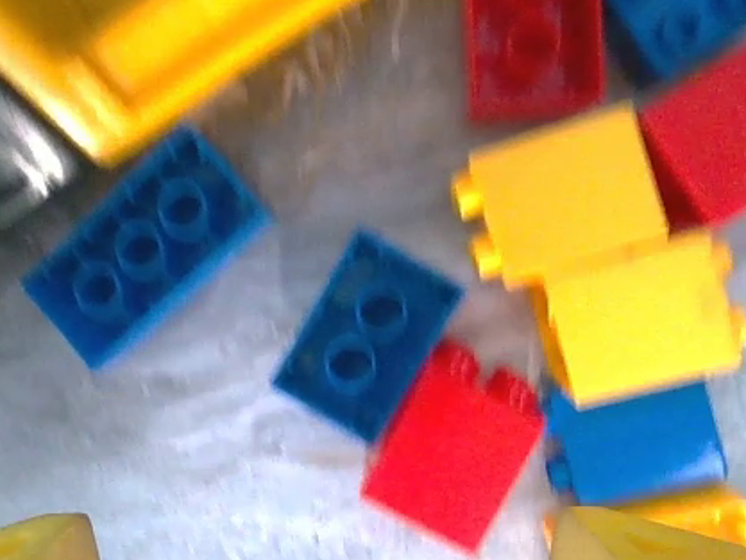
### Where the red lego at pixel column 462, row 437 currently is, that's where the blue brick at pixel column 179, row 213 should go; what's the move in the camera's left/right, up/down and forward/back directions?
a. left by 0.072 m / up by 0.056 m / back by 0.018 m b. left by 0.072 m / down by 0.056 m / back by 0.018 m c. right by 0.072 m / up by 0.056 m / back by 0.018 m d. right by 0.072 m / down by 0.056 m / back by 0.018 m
d

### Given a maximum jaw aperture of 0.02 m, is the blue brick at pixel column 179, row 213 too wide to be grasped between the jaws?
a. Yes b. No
a

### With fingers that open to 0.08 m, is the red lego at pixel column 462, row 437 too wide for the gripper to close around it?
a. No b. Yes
a

